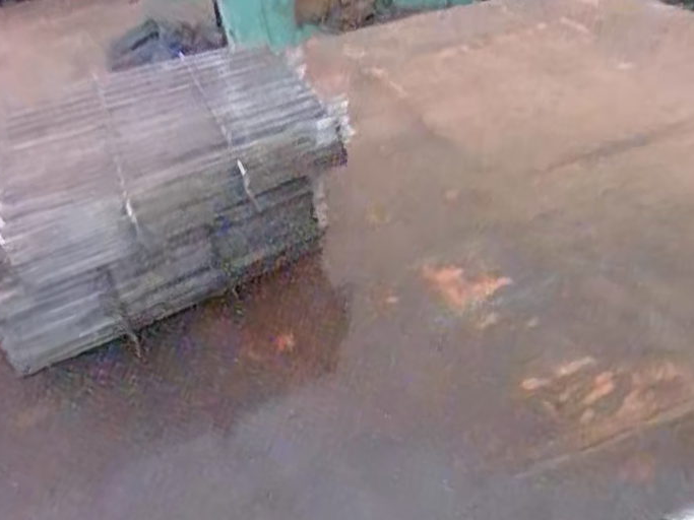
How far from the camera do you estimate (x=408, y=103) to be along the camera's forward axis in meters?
1.209

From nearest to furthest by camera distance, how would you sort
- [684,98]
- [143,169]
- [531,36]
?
[143,169], [684,98], [531,36]

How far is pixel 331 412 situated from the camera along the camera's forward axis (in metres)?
0.708

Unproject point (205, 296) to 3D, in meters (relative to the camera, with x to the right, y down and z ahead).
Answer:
(-0.145, 0.037, 0.785)

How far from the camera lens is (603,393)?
66.3 cm

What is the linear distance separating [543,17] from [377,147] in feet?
1.645

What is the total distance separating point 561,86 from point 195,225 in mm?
678

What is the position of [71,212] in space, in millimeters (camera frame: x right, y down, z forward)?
(-271, -46, 755)

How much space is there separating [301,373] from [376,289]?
0.139m

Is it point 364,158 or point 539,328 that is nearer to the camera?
point 539,328

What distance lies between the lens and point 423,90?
1210 mm

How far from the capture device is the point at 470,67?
1.231m

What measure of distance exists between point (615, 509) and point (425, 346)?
0.245m

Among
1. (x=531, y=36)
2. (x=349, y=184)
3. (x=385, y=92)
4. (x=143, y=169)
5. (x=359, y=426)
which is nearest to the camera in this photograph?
(x=359, y=426)

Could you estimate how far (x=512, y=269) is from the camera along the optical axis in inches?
32.00

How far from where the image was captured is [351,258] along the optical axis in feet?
2.908

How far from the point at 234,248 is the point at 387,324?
0.580 feet

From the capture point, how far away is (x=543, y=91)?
3.914 ft

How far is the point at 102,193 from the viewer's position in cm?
75.4

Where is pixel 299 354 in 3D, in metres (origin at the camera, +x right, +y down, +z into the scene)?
(-0.048, 0.096, 0.773)

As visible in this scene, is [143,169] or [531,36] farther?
[531,36]

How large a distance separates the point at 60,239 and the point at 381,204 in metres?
0.399

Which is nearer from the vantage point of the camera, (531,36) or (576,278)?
(576,278)
